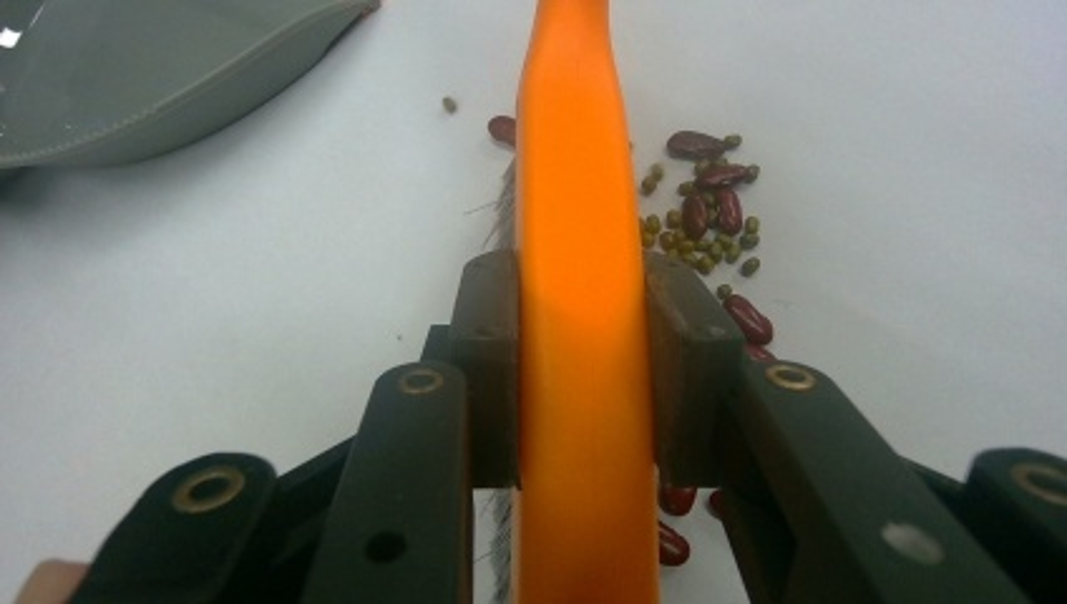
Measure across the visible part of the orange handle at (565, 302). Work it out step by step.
True span ~ 2.0 cm
Edges: (522, 302), (642, 302)
Span in pixels = 642 - 522 = 120 px
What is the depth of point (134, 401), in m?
0.174
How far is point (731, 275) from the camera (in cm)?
15.7
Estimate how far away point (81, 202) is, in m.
0.210
